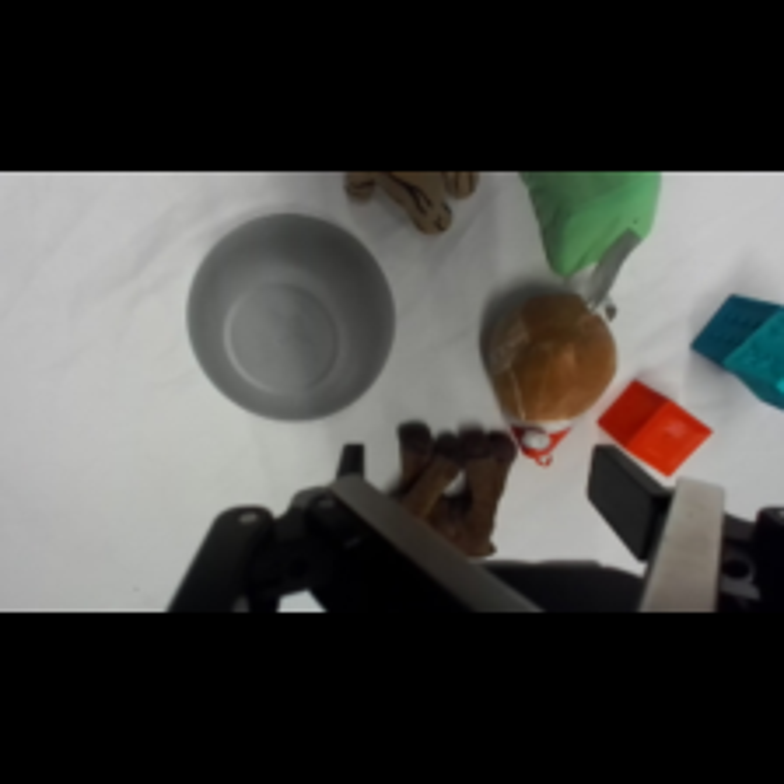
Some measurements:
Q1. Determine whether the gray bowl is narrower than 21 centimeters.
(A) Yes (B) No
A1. A

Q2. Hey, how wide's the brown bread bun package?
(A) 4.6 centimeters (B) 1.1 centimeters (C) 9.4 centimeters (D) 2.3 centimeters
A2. C

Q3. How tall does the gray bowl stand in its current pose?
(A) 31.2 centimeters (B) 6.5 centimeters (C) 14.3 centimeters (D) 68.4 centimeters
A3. B

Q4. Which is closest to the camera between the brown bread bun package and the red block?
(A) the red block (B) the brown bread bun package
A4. B

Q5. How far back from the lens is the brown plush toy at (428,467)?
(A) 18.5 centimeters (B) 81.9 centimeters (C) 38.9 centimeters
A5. C

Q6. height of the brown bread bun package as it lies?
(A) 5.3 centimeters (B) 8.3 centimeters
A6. B

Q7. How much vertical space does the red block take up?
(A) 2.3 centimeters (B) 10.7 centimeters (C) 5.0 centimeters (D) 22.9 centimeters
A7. C

